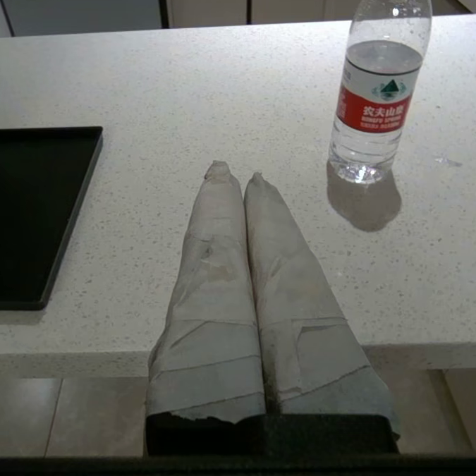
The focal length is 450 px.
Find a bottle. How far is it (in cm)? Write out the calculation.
Position in the image: (393, 15)
Endpoints: (344, 65), (415, 81)
Span in the image = √((415 − 344)² + (81 − 65)²) = 73 px
Real span ≈ 5.8 cm
Depth = focal length × real span ÷ span in the image = 450 × 5.8 ÷ 73 = 35.8 cm
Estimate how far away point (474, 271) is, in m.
0.357
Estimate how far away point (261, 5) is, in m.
1.648
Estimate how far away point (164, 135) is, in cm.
50.7
